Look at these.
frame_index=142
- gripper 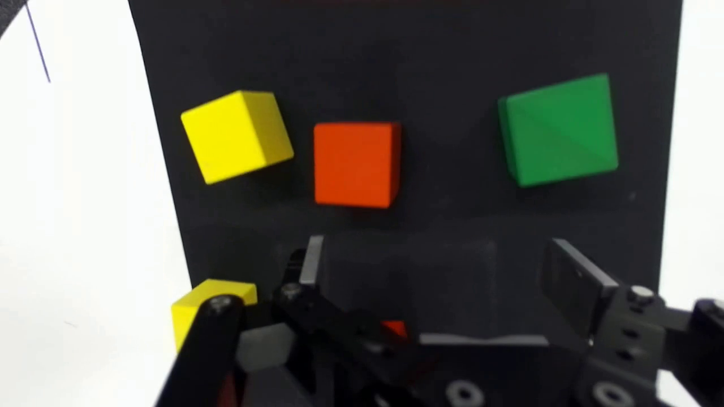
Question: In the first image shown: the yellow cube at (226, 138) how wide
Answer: Approx. 2.6 inches

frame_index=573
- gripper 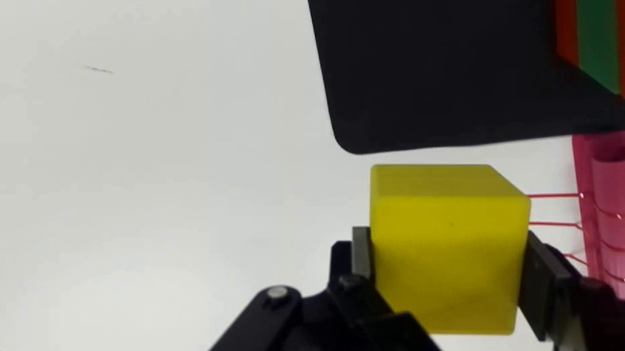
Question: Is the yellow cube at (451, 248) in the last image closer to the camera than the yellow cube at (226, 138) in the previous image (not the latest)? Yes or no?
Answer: Yes

